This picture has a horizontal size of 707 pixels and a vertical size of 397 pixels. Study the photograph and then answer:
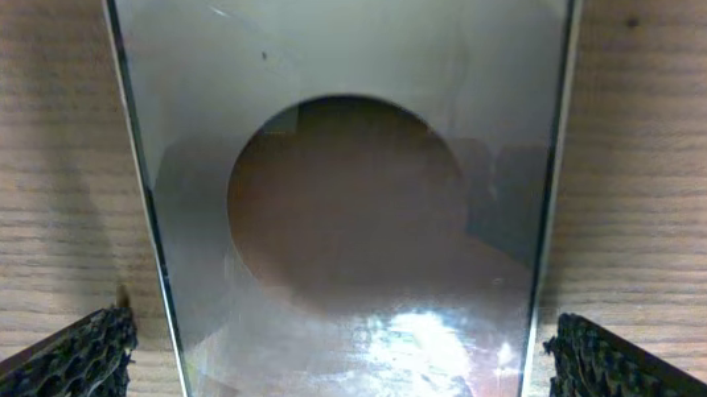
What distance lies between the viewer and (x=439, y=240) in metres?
0.090

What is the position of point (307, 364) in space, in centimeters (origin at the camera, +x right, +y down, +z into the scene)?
(-1.1, 3.9, 10.2)

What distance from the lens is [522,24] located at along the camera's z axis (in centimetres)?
7.5

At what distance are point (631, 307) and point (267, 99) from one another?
9.7 cm

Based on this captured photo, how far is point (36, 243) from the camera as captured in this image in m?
0.093

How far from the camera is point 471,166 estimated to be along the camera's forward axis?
0.085 meters

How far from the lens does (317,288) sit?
0.094 meters

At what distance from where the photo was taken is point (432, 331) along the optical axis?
99 millimetres

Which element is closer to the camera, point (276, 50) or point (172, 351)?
point (276, 50)

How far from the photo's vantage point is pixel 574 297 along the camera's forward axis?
101 millimetres

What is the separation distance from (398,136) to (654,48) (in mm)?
52

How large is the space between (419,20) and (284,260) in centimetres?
5.5

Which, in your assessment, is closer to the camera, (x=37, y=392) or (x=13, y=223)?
(x=37, y=392)

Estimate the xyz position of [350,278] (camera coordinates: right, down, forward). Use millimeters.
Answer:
(-1, 17, 93)

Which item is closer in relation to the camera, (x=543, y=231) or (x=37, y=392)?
(x=37, y=392)

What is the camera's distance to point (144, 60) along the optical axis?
77 millimetres

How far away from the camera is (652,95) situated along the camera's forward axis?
0.277 feet

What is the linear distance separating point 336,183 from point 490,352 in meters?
0.055

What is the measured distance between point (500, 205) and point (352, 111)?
0.036 meters

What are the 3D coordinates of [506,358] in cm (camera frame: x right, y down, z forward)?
(3.6, 3.8, 10.2)
